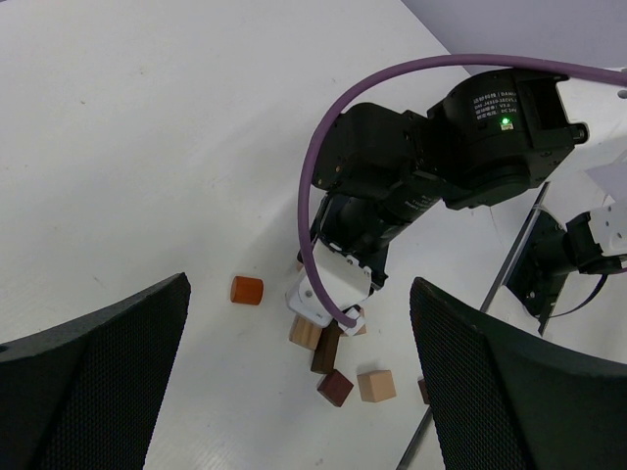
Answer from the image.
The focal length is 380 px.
(1) The spot at pixel <556, 153> to the spot at pixel <325, 346>, how far?
A) 13.4 centimeters
B) 29.3 centimeters
Solution: B) 29.3 centimeters
(2) Length of the straight line joining the spot at pixel <115, 452> and the spot at pixel <72, 175>?
A) 179.1 centimeters
B) 38.6 centimeters
C) 83.1 centimeters
D) 17.9 centimeters
Solution: B) 38.6 centimeters
(3) Looking at this photo, what's the depth of the spot at pixel <556, 153>?
A) 13.5 centimeters
B) 43.1 centimeters
C) 24.2 centimeters
D) 7.6 centimeters
Solution: C) 24.2 centimeters
(4) Tell me if the spot at pixel <115, 452> is beyond 20 centimeters from the camera.
A) No
B) Yes
Solution: A) No
(5) please estimate depth for the spot at pixel <534, 283>
A) 16.8 centimeters
B) 8.8 centimeters
C) 61.6 centimeters
D) 32.2 centimeters
Solution: C) 61.6 centimeters
(6) Quick one: depth of the spot at pixel <264, 255>?
A) 24.4 centimeters
B) 46.0 centimeters
Solution: B) 46.0 centimeters
(7) Report the point-to-point distance between the spot at pixel <264, 255> and the spot at pixel <534, 283>.
A) 44.9 centimeters
B) 86.9 centimeters
Solution: A) 44.9 centimeters
